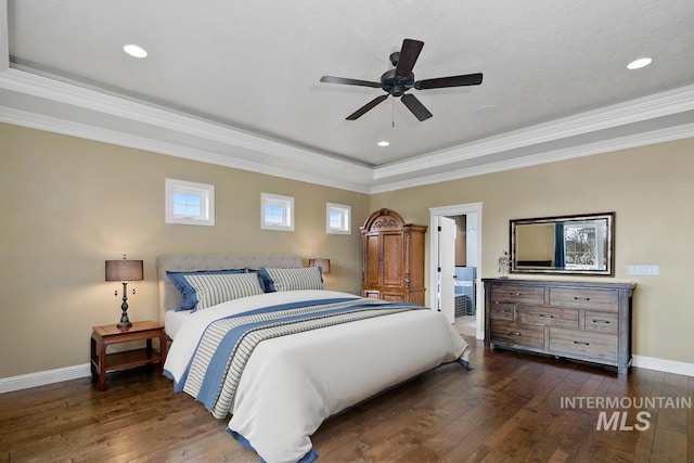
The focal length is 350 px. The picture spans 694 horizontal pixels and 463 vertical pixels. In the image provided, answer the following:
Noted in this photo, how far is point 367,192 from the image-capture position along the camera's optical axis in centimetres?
702

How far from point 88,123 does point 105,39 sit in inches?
56.2

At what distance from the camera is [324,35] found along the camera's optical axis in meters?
2.55

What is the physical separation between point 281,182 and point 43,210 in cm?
294

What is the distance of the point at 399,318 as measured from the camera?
340cm

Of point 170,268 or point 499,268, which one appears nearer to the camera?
point 170,268

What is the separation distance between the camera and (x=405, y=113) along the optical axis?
3906 millimetres

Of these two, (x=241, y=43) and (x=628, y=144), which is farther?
(x=628, y=144)

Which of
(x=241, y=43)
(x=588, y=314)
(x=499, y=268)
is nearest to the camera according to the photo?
(x=241, y=43)

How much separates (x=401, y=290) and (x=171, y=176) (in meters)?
3.82

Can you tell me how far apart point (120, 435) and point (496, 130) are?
16.1 feet

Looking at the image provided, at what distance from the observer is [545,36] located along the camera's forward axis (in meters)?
2.54

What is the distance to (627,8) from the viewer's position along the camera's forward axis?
7.36ft

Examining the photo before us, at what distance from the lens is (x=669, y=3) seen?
220cm

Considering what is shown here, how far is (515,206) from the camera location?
5051 millimetres

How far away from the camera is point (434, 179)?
6047 millimetres

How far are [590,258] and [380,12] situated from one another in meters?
3.96

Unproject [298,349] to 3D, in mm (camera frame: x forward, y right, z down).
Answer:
(2424, -337, 825)

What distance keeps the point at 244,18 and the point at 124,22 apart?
2.75 feet

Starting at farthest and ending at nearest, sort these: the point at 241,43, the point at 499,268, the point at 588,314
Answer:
the point at 499,268 → the point at 588,314 → the point at 241,43

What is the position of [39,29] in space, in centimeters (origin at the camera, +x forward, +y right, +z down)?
(248, -219, -144)

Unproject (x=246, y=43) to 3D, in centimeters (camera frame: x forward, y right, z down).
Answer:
(264, -76, -143)

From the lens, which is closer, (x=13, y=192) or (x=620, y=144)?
(x=13, y=192)
